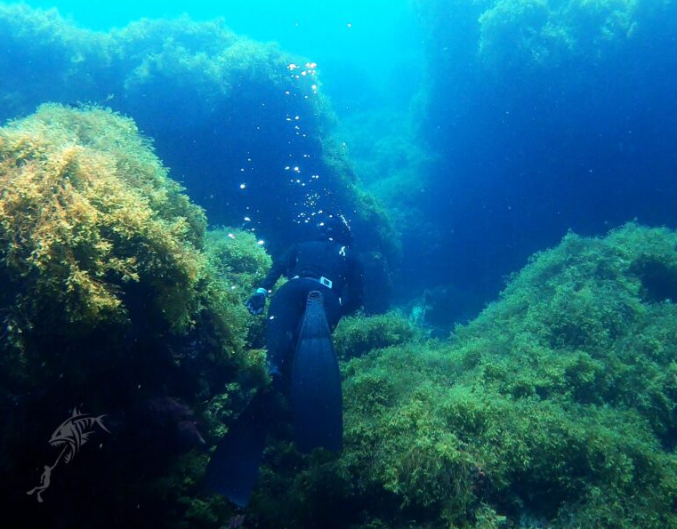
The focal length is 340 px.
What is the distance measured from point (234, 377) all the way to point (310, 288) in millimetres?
1576

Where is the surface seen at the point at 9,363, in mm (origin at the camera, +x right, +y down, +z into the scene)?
(-2447, 735, 2567)

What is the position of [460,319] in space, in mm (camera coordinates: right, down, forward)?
(4729, 2141, 13363)

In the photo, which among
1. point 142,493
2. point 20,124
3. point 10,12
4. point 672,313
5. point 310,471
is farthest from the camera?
point 10,12

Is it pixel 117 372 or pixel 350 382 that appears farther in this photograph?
pixel 350 382

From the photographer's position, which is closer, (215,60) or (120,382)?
(120,382)

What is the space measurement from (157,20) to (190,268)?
1418 centimetres

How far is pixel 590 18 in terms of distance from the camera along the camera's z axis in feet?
37.9

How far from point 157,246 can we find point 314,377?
80.8 inches

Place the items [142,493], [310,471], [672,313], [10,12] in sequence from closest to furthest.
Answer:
1. [142,493]
2. [310,471]
3. [672,313]
4. [10,12]

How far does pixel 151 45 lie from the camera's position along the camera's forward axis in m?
12.3

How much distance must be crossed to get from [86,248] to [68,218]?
0.29 meters

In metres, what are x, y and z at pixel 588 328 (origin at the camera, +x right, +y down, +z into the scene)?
(4.00, 1.03, 5.51)

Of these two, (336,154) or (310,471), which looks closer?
(310,471)

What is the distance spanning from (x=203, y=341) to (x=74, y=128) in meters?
4.01

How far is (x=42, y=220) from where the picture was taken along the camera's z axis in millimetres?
2812

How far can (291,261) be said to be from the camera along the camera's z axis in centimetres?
593

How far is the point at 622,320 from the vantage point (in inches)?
222

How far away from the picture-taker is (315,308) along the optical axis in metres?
4.34

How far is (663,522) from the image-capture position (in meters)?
3.06

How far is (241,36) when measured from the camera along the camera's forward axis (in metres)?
14.5

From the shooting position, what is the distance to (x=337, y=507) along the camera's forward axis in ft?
11.3

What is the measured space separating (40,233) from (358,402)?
12.3ft
